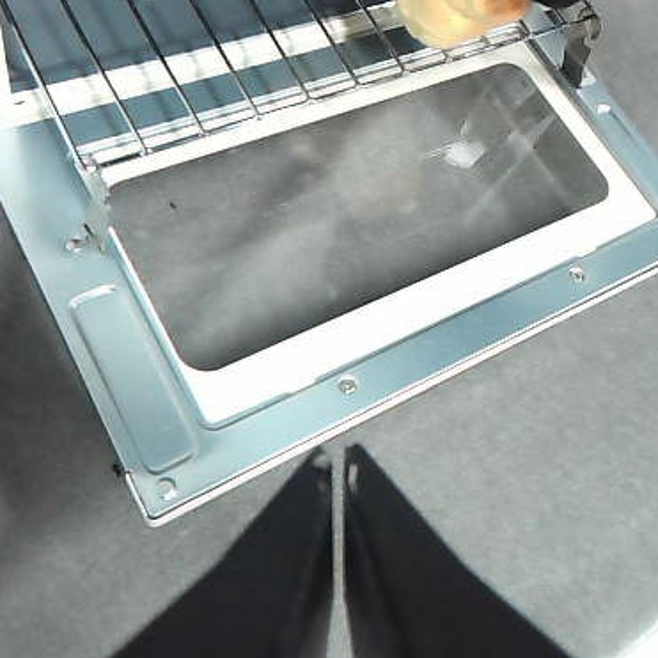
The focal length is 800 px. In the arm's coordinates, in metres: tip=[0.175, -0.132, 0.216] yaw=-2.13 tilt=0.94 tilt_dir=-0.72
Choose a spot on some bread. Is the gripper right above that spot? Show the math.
Bread: at (446, 2)
Where the gripper would land: (221, 652)
Error right in the picture ~ 0.061 m
Error up in the picture ~ 0.222 m
Picture right, in the arm's axes = (cos(yaw), sin(yaw)) = (cos(-2.13), sin(-2.13)) = (-0.531, -0.848)
Picture up, in the arm's axes = (-sin(yaw), cos(yaw)) = (0.848, -0.531)
Move = error right * picture right + error up * picture up = 0.061 * (-0.531, -0.848) + 0.222 * (0.848, -0.531) = (0.156, -0.170) m
New position = tip + move = (0.175, -0.132) + (0.156, -0.170) = (0.331, -0.302) m
Distance to move = sqrt(0.156**2 + (-0.170)**2) = 0.231 m
Lined up (within 0.02 m)? 0.231 >= 0.02, so no
